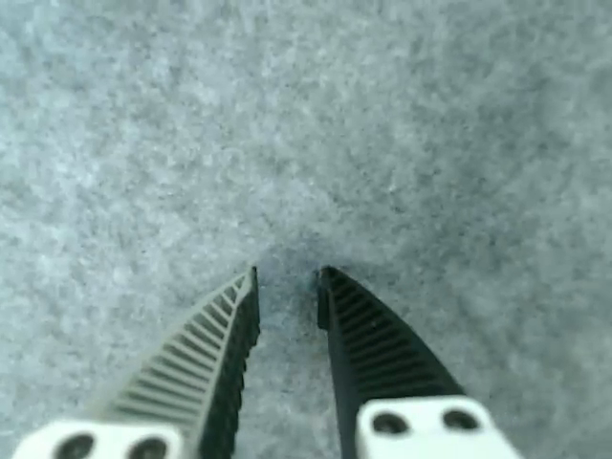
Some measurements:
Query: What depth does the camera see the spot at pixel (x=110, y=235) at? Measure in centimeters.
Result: approximately 13.1cm
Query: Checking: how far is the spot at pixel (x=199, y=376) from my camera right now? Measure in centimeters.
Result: approximately 9.5cm
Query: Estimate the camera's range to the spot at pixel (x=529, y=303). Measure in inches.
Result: approximately 5.4in
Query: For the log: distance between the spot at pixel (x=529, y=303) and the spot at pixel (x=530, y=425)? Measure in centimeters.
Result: approximately 4.8cm
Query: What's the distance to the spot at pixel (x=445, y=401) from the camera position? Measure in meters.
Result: approximately 0.083m
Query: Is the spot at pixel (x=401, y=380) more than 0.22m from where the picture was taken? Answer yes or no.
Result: no
